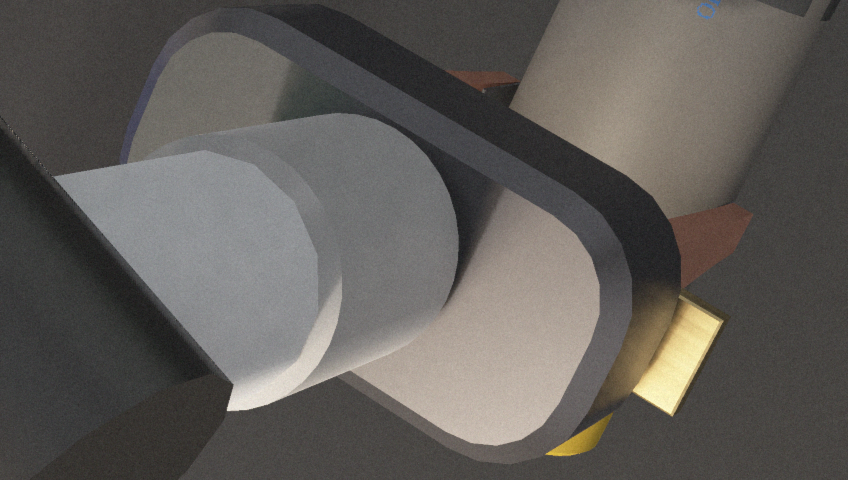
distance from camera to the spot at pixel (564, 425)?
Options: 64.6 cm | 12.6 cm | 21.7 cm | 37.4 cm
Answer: 37.4 cm
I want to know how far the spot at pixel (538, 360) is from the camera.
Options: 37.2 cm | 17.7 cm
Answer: 37.2 cm
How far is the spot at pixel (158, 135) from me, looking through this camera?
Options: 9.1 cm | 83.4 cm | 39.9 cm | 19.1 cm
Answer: 39.9 cm
